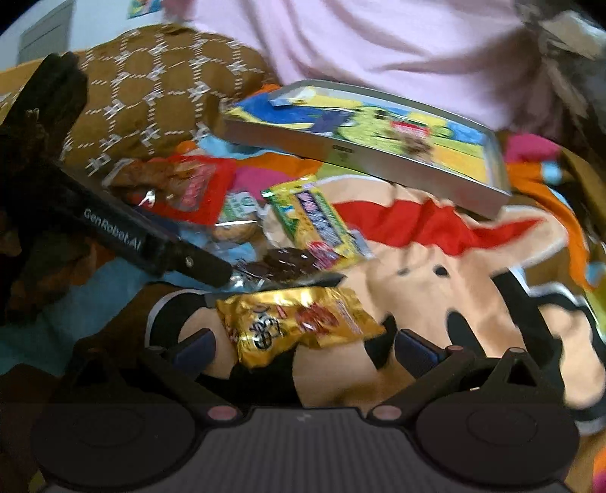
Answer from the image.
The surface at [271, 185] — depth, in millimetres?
282 millimetres

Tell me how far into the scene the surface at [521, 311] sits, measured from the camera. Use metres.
0.153 metres

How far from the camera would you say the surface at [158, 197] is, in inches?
9.2 inches

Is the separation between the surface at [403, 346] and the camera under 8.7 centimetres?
No

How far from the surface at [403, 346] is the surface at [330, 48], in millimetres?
536 millimetres

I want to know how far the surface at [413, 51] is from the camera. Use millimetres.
382 millimetres

